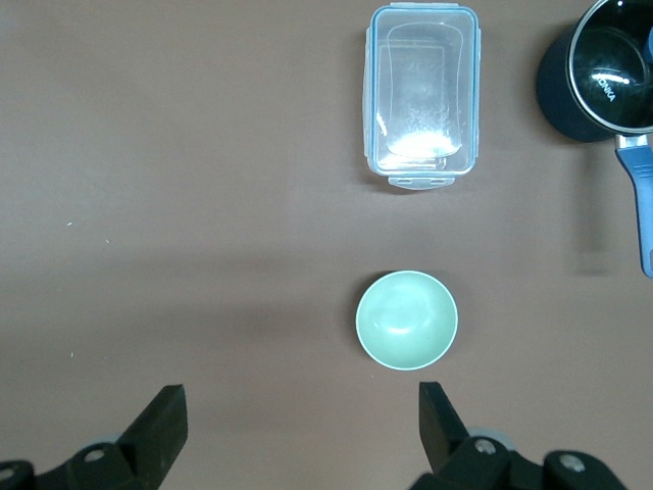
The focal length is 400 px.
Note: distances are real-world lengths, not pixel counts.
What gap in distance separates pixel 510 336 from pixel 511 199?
20.0cm

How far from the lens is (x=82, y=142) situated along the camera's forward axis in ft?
1.810

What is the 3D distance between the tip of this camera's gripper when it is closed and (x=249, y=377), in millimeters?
450

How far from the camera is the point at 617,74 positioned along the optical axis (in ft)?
1.599

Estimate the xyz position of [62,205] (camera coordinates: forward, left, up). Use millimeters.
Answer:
(559, 380, 58)

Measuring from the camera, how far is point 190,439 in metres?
0.586

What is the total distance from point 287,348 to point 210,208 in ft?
0.755

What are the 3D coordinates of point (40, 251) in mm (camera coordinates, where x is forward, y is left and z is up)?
(564, 416, -7)

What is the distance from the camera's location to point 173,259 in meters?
0.567

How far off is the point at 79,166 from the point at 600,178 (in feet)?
2.427

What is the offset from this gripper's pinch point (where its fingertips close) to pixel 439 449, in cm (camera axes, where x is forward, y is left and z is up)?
(-4.3, -4.5, -0.3)

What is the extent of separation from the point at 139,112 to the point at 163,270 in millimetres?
223

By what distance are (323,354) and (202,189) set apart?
29.5 cm

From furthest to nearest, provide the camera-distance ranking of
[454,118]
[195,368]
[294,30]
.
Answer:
[195,368] > [294,30] > [454,118]

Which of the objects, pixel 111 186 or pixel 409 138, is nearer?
pixel 409 138

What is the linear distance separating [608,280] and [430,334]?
0.274m

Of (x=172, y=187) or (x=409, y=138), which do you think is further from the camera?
(x=172, y=187)

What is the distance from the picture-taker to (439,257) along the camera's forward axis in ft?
1.867

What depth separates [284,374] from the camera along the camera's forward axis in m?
0.581

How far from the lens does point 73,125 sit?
0.550 meters

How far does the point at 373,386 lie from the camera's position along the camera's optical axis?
0.584m

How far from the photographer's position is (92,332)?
0.575m

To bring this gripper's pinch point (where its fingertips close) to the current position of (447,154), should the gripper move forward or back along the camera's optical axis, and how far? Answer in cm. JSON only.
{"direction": "forward", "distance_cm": 33.2}

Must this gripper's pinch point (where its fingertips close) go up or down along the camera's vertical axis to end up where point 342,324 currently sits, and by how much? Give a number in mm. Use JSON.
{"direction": "down", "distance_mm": 53}

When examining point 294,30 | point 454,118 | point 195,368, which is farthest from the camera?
point 195,368

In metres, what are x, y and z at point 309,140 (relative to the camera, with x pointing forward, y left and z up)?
(0.552, 0.027, 0.148)

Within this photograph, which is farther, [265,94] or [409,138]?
[265,94]
